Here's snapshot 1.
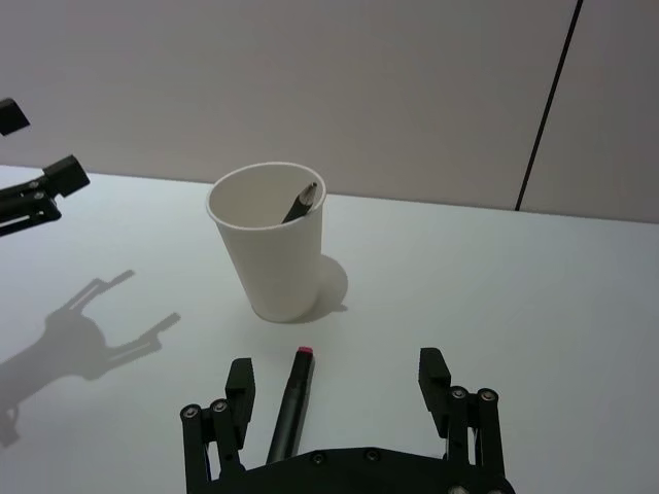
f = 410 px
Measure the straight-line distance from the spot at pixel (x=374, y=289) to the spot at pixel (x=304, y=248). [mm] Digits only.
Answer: 109
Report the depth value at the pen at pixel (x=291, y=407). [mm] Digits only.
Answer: 276
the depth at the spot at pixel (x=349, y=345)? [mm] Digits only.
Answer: 329
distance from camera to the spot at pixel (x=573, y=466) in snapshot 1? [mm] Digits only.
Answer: 260
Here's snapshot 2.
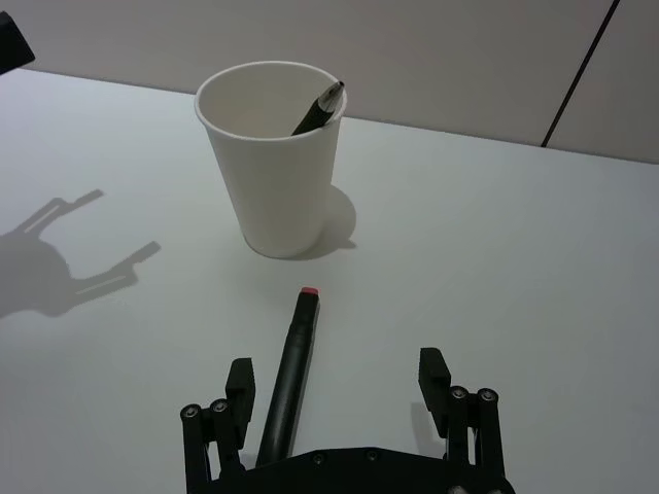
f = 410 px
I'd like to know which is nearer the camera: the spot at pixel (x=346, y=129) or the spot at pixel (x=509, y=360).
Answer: spot at pixel (x=509, y=360)
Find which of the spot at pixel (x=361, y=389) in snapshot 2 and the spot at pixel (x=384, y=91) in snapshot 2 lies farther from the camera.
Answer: spot at pixel (x=384, y=91) in snapshot 2
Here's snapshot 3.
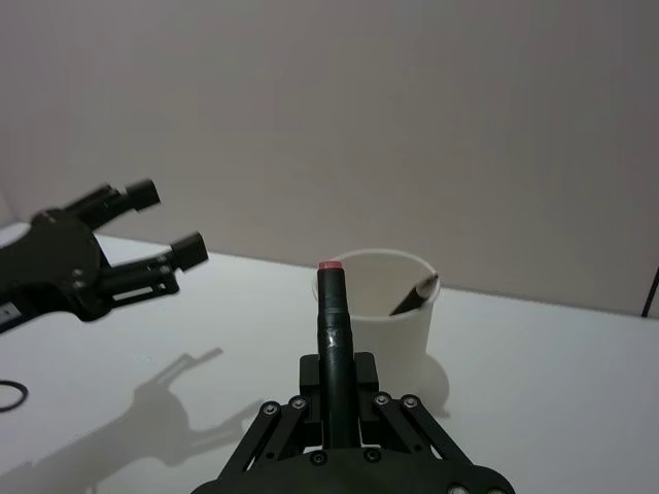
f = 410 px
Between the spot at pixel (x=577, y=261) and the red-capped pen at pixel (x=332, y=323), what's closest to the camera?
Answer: red-capped pen at pixel (x=332, y=323)
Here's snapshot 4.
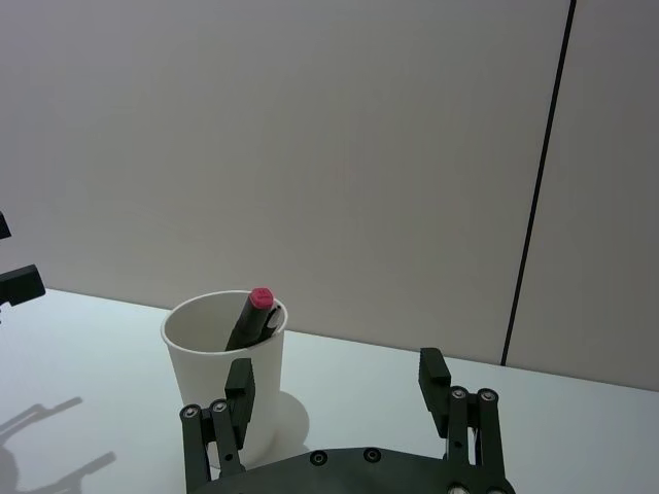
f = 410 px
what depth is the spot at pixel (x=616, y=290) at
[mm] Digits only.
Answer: 357
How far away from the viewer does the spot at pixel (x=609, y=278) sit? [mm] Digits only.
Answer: 355
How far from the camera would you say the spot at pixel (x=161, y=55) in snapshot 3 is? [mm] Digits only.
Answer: 447
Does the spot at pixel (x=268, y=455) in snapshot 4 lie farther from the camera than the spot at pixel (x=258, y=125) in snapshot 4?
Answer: no
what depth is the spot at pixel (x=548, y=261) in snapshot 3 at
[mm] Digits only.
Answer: 393
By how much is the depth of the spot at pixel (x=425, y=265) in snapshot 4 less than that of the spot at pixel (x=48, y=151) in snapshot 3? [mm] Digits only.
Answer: 211
